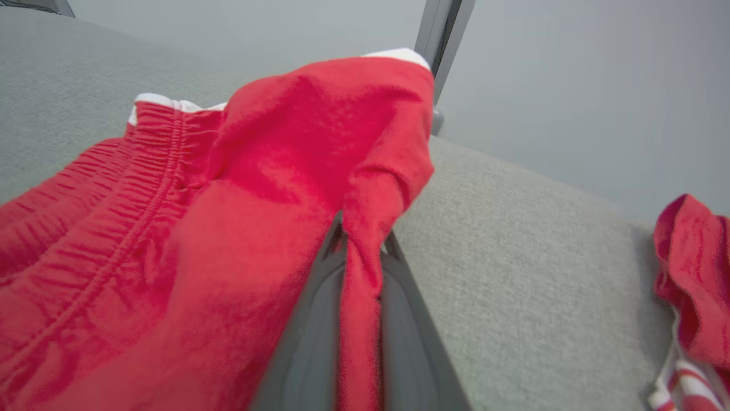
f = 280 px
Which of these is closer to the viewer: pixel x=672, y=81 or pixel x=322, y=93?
Pixel x=322, y=93
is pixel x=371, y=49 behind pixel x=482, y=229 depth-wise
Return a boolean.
True
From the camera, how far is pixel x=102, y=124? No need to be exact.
0.18 m
